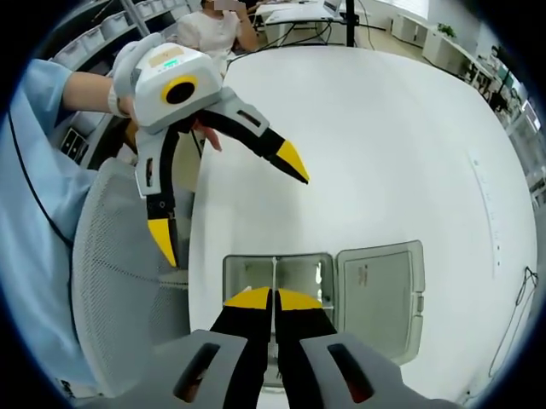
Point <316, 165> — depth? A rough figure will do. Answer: approximately 25cm
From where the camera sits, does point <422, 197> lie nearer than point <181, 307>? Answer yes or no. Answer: yes
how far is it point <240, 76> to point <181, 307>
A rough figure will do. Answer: approximately 54cm
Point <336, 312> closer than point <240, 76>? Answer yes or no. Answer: yes
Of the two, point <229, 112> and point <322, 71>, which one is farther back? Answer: point <322, 71>
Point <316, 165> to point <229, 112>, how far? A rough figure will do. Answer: approximately 15cm
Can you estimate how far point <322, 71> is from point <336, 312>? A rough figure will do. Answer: approximately 48cm
